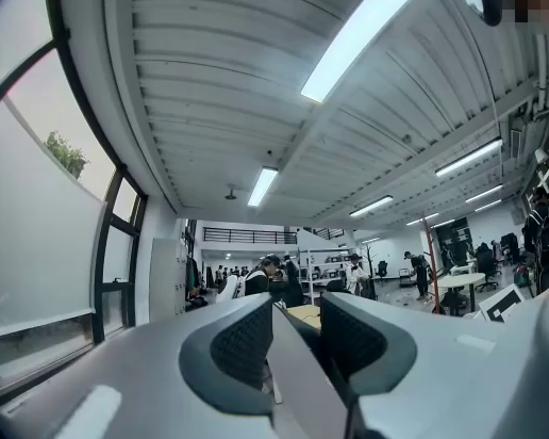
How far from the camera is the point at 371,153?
205.4cm

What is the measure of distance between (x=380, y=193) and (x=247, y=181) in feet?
9.73

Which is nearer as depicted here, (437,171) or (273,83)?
(273,83)

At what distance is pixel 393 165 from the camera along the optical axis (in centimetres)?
227.8

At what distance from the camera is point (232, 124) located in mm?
1643

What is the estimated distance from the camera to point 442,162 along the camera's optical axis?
6.407 feet

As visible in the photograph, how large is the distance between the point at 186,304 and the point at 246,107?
4.35m

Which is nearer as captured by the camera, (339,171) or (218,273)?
(339,171)

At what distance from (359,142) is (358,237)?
3222 mm

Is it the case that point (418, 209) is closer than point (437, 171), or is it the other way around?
point (437, 171)

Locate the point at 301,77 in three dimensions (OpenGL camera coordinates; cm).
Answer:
(20.5, 125.8, -111.7)

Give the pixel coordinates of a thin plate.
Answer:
(301, 380)

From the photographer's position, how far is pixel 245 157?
2203 millimetres

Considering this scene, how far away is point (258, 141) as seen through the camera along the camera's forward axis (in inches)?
75.12

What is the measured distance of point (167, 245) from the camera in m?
2.42

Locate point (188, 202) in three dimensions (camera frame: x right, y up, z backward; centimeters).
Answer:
(-203.7, 37.8, -363.8)

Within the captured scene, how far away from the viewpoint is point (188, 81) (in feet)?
3.65

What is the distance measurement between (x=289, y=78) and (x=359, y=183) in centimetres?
245.2
